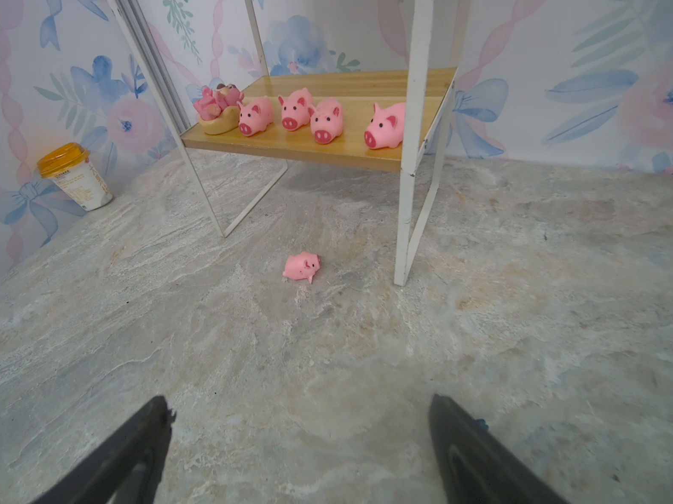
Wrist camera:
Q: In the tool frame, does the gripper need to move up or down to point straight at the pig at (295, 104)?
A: up
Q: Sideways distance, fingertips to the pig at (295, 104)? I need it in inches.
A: left: 0.5
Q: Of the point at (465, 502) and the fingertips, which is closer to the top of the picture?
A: the fingertips
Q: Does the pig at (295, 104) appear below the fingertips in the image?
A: no
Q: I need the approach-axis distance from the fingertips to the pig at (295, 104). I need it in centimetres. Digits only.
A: 26.3
